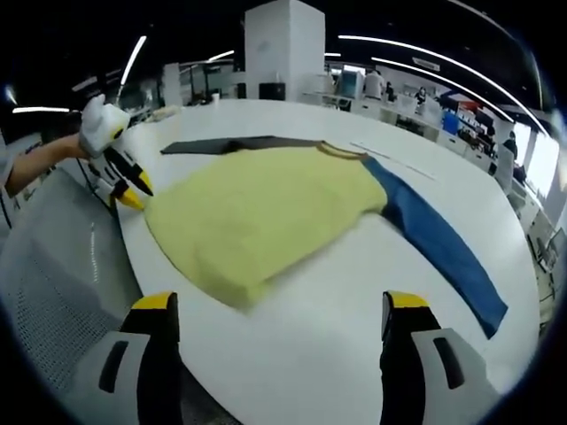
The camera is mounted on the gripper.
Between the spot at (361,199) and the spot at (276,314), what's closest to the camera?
The spot at (276,314).

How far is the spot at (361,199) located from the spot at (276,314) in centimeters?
About 21.1 centimetres.

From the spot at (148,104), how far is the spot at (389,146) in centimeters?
About 755.6 centimetres.

